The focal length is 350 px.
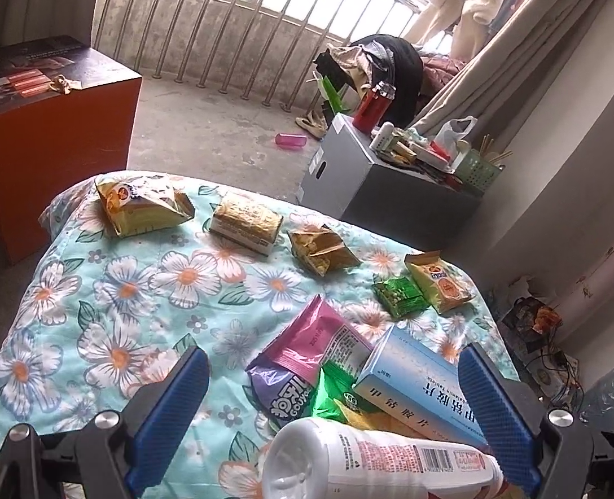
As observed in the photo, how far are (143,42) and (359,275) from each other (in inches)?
82.05

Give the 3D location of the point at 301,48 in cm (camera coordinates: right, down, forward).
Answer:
(-5.9, -126.0, 191.9)

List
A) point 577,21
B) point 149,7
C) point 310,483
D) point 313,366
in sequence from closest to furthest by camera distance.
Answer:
1. point 310,483
2. point 313,366
3. point 577,21
4. point 149,7

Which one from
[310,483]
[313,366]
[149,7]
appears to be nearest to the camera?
[310,483]

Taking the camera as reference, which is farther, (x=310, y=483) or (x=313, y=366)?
(x=313, y=366)

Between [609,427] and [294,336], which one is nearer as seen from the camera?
[294,336]

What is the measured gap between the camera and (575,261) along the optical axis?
1.40 metres

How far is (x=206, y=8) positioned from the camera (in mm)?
1618

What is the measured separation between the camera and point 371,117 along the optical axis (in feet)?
3.72

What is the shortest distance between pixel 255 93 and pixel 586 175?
1944 millimetres

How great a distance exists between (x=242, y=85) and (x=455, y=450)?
2262mm

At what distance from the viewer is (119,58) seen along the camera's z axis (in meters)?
1.69

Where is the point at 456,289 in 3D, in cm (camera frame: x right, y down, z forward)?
(21.9, 5.9, 47.7)

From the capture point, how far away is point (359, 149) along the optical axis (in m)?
1.06

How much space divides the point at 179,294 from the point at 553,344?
5.359 feet

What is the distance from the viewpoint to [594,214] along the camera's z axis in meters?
1.30

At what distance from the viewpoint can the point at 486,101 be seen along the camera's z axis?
1.22 meters

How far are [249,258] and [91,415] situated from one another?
0.23 meters

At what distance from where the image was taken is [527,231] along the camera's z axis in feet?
4.17

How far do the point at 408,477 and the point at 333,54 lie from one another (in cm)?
172.9

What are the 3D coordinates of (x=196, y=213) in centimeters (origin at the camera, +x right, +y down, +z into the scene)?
(-12.8, -4.1, 38.6)

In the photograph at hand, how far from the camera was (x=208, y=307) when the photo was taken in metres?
0.30

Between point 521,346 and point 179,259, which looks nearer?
point 179,259
